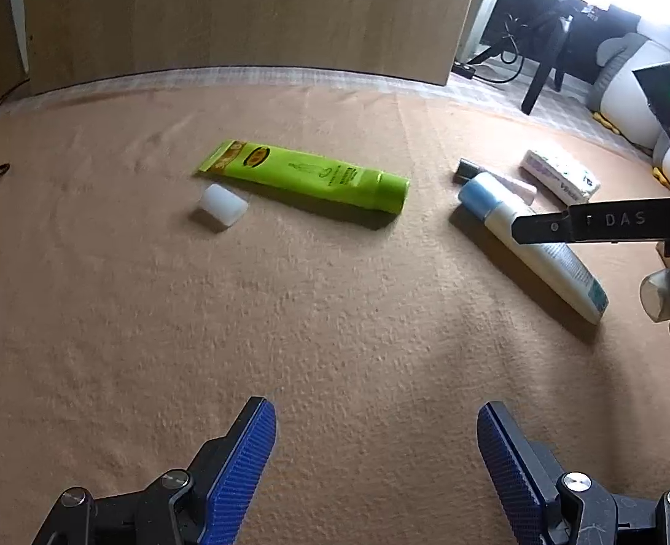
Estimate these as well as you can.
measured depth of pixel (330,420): 7.2 in
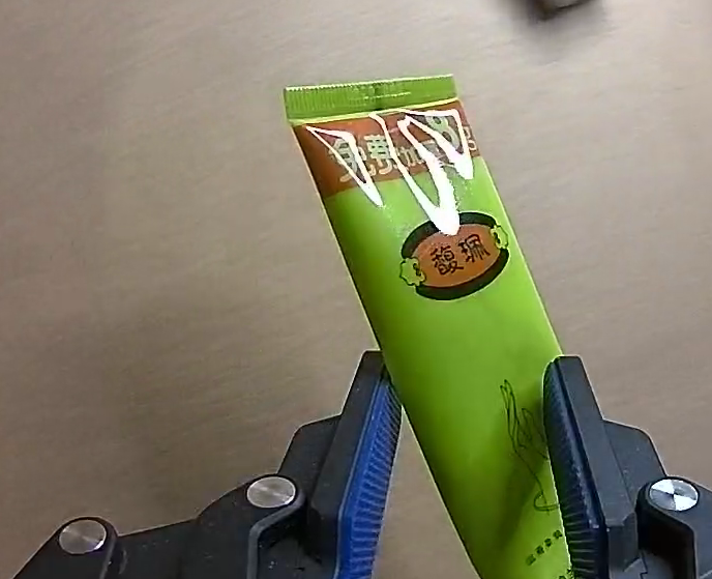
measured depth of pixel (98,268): 5.9 in
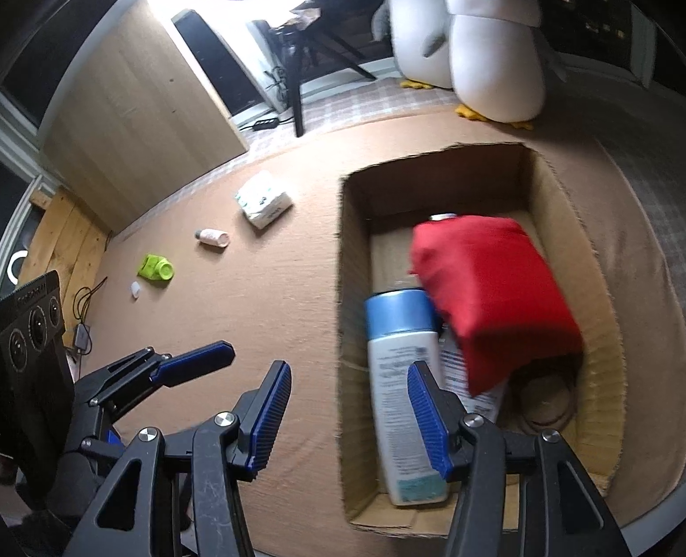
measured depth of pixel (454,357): 6.7 in
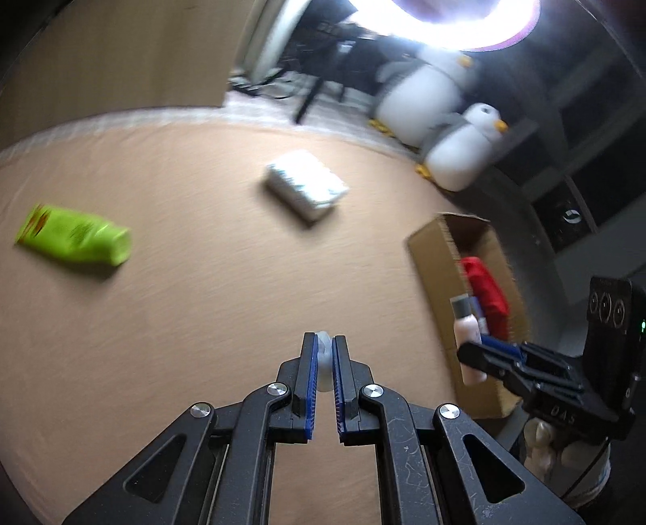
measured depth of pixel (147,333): 5.7 in
